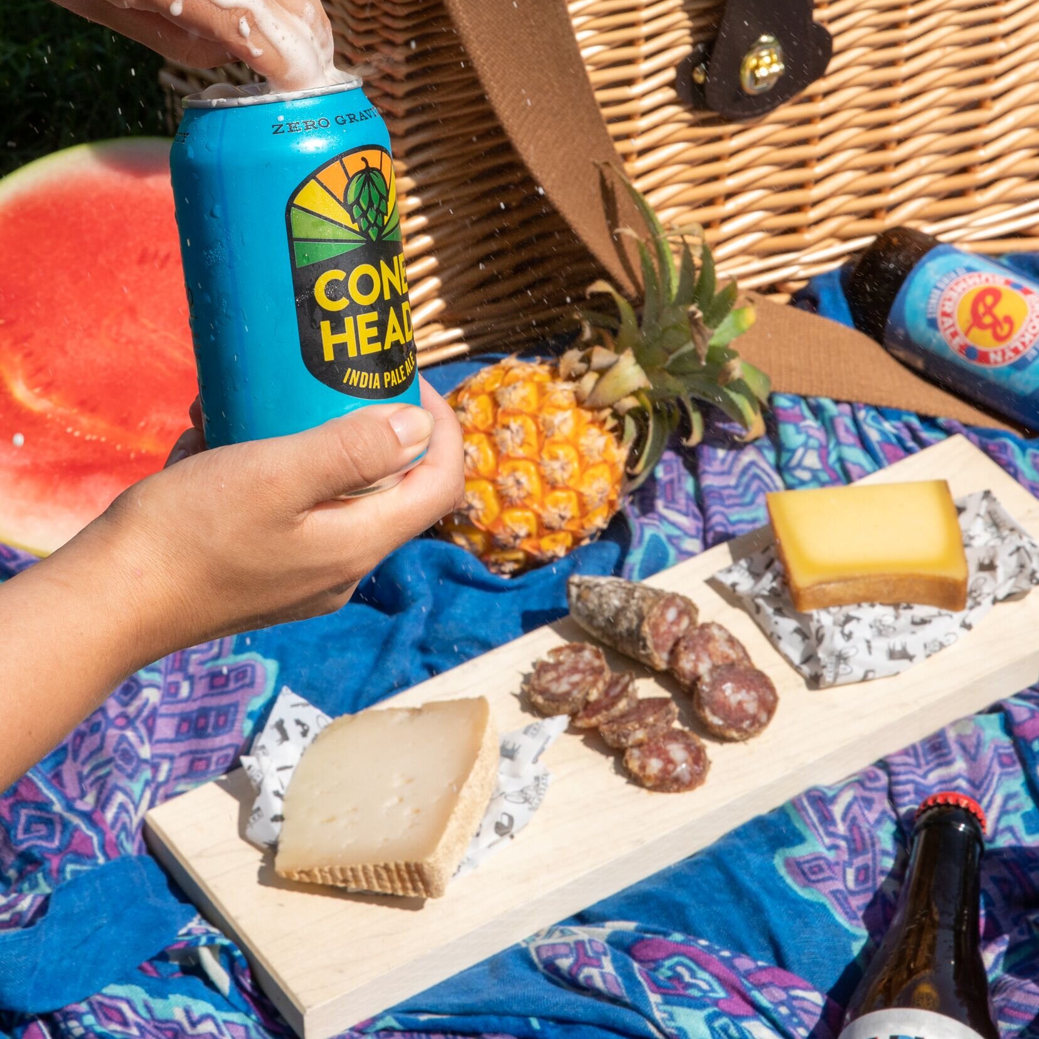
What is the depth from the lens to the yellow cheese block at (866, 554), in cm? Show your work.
Opposite edges: (779, 555), (963, 544)
Physical size across the line of sight ≈ 8.1 cm
Size in the image = √((963 - 779)² + (555 - 544)²) = 184 px
Focal length ≈ 2660 px
Depth = focal length · physical size / size in the image = 2660 · 8.1 / 184 = 117.1 cm
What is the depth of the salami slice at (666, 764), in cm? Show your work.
Opposite edges: (623, 760), (709, 760)
Physical size across the line of sight ≈ 3.6 cm
Size in the image = 709 - 623 = 86 px
Depth = focal length · physical size / size in the image = 2660 · 3.6 / 86 = 111.3 cm
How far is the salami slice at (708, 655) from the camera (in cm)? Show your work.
Opposite edges: (670, 671), (739, 641)
Physical size across the line of sight ≈ 3.2 cm
Size in the image = √((739 - 670)² + (671 - 641)²) = 75 px
Depth = focal length · physical size / size in the image = 2660 · 3.2 / 75 = 113.5 cm
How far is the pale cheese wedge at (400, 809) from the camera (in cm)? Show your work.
Opposite edges: (285, 796), (490, 796)
Physical size across the line of sight ≈ 8.2 cm
Size in the image = 490 - 285 = 205 px
Depth = focal length · physical size / size in the image = 2660 · 8.2 / 205 = 106.4 cm
